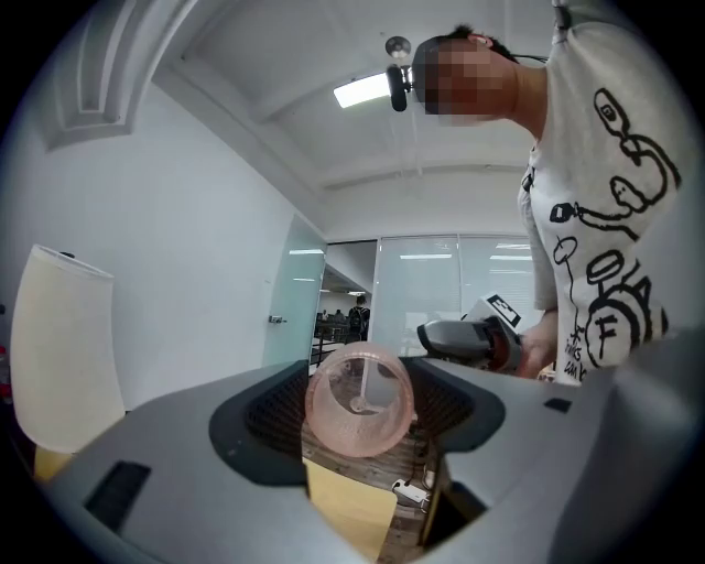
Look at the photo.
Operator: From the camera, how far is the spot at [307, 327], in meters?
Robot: Approximately 2.25 m.
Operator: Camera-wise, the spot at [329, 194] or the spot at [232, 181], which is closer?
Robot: The spot at [232, 181].
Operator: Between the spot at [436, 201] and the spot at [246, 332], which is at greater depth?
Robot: The spot at [436, 201].
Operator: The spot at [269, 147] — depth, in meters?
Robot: Approximately 1.59 m.
